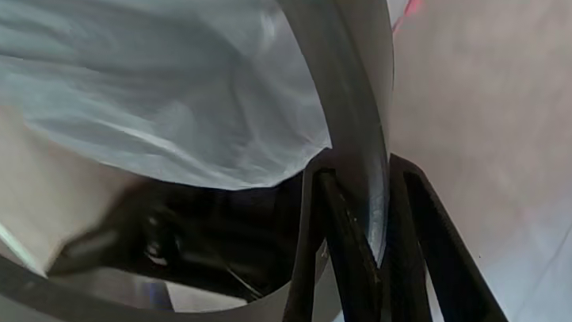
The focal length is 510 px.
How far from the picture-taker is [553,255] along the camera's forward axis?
67.3 centimetres

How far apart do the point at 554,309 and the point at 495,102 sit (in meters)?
0.409

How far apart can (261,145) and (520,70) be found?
12.94 inches

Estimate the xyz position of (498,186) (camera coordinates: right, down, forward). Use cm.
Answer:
(26.9, 3.3, 62.3)

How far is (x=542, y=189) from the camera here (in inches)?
23.79

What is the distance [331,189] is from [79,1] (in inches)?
9.20

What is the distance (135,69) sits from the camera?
1.072 ft

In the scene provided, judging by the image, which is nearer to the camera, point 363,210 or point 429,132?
point 363,210

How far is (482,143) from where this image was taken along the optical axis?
585 millimetres

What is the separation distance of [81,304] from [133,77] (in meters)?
0.159

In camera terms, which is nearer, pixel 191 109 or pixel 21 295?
pixel 21 295

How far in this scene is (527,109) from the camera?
21.09 inches

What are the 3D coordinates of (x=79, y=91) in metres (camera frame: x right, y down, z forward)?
(-0.124, -0.042, 0.324)

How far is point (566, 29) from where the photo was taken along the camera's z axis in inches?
18.32

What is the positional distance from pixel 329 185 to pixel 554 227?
24.99 inches

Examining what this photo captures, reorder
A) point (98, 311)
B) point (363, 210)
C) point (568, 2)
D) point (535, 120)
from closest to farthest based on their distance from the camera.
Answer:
point (363, 210)
point (98, 311)
point (568, 2)
point (535, 120)

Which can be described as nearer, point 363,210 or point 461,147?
point 363,210

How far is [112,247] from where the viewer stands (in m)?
0.533

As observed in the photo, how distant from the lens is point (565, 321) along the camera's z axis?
0.760 meters

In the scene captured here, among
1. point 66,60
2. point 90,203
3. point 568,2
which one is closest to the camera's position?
point 66,60

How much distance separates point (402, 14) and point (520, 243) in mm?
374

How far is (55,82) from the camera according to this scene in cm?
31.7

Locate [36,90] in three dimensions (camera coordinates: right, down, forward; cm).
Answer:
(-14.5, -4.1, 31.4)
